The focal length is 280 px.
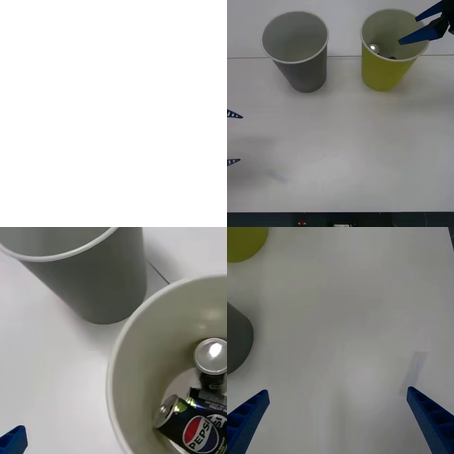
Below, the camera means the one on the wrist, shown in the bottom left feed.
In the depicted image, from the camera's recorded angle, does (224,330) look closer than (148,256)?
Yes

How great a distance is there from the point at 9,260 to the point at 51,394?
1.117 feet

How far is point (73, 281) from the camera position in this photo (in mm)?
369

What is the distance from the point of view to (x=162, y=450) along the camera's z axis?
1.156ft

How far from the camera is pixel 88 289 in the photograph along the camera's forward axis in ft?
1.282

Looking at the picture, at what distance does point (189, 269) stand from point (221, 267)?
0.198 ft

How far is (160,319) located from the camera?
0.309 metres

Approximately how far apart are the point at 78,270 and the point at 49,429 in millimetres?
281

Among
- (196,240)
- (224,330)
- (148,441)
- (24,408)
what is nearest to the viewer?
(148,441)

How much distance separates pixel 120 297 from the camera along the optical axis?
0.451 metres

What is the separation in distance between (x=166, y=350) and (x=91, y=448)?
211 mm

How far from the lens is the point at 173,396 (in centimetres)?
37.6

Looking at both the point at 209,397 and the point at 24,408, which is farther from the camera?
the point at 24,408

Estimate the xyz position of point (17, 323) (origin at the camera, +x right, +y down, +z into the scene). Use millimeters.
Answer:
(-196, -35, 575)

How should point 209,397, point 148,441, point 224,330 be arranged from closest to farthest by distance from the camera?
point 148,441 < point 224,330 < point 209,397

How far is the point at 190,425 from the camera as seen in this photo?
348 millimetres

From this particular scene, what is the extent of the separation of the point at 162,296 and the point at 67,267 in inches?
4.79

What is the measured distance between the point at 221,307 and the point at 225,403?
14.7 cm

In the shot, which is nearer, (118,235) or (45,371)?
(118,235)

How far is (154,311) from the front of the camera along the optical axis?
29.2cm

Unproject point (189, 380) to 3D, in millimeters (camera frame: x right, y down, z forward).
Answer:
(124, 65, 440)

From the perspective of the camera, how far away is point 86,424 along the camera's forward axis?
464 mm

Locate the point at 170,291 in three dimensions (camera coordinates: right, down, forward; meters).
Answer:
(0.058, -0.050, 0.280)
